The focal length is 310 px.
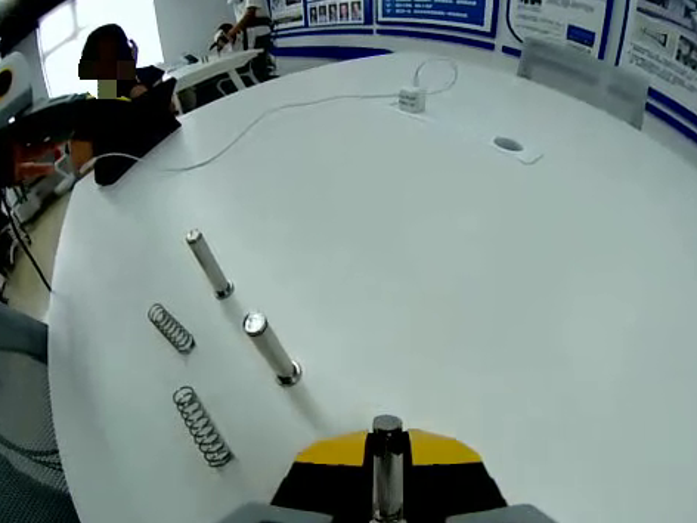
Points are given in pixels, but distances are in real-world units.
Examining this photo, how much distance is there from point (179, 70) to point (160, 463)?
3.21 metres

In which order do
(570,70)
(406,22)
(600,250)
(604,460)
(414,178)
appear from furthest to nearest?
(406,22)
(570,70)
(414,178)
(600,250)
(604,460)

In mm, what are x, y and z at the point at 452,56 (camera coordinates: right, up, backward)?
(740, 1623, -1955)

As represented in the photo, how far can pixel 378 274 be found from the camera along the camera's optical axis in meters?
0.22

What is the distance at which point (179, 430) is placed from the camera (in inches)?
6.01

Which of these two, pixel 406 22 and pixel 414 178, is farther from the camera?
pixel 406 22

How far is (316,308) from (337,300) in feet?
0.05

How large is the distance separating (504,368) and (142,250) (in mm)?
347

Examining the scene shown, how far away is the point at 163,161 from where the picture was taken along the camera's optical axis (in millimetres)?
451

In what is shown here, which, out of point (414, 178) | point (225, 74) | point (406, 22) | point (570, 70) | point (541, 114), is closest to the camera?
point (414, 178)

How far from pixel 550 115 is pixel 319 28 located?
3.46 metres

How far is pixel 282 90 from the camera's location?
0.64m

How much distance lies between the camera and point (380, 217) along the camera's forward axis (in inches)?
10.56

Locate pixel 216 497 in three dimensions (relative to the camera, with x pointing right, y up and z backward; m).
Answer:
(-0.079, -0.126, -0.124)

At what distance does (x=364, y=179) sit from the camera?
12.37 inches

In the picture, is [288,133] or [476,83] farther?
[476,83]

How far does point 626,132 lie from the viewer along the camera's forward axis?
47.6 cm

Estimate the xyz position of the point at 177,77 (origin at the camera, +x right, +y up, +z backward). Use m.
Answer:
(-1.195, 1.250, -1.611)

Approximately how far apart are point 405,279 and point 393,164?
6.60 inches

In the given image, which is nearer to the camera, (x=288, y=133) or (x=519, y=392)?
(x=519, y=392)

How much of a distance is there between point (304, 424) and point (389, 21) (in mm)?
3017

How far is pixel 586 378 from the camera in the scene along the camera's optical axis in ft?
0.47

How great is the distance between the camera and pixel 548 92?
25.03 inches
